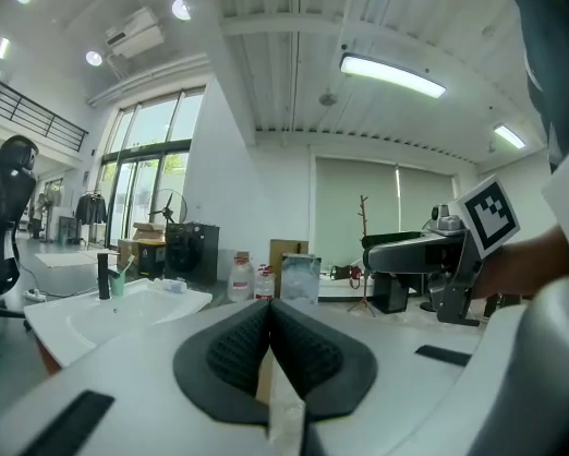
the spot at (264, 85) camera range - 177.2 centimetres
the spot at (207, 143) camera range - 286.1 centimetres
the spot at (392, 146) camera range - 288.1 centimetres
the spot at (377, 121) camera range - 235.3 centimetres
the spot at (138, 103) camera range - 321.9 centimetres
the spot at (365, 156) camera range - 287.3 centimetres
